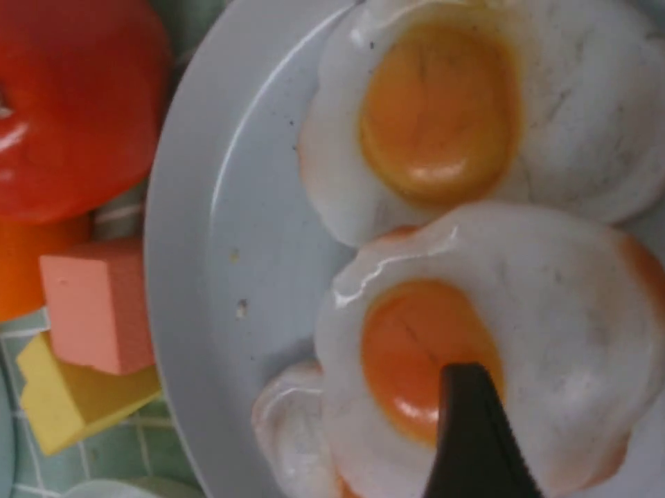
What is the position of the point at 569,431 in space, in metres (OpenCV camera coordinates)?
(0.046, 0.036, 0.122)

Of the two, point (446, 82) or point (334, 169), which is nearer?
point (446, 82)

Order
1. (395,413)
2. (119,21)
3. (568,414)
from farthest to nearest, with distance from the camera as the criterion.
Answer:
1. (119,21)
2. (395,413)
3. (568,414)

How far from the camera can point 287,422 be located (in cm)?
18.9

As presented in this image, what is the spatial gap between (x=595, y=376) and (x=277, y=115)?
10.3cm

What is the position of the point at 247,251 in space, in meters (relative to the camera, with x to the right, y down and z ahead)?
(-0.026, 0.001, 0.189)

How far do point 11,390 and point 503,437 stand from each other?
29.3 cm

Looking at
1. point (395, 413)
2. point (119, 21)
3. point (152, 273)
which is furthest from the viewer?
point (152, 273)

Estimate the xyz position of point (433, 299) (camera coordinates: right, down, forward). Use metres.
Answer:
(0.022, 0.011, 0.136)

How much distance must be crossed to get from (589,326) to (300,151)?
0.278ft

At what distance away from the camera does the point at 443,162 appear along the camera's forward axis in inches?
5.50

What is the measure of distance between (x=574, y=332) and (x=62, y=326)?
6.24 inches

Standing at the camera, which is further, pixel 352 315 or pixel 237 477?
pixel 237 477

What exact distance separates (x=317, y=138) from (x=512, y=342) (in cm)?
7.1

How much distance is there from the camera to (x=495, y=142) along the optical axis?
132 millimetres

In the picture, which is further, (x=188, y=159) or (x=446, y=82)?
(x=188, y=159)

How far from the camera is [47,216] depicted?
179 millimetres

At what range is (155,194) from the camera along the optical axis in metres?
0.187

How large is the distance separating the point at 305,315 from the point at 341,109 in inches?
2.34

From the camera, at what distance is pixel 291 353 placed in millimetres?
185

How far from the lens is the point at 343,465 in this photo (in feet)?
0.525

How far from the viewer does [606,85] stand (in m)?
0.122

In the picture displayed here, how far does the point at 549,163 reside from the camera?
0.130 m
